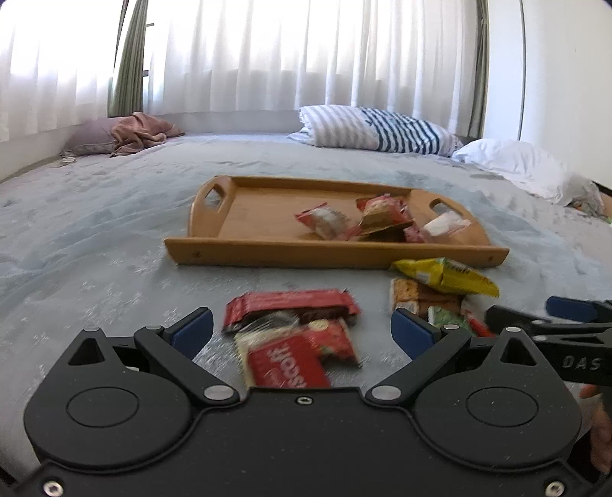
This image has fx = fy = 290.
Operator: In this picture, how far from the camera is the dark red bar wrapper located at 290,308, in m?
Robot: 0.179 m
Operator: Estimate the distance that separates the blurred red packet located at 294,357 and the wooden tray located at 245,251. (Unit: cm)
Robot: 12.7 cm
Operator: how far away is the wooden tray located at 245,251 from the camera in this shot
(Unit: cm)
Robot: 24.9 cm
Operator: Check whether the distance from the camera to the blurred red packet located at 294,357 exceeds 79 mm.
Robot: yes
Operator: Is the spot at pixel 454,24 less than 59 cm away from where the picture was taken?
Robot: no
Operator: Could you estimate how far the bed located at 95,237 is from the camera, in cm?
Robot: 25.6 cm
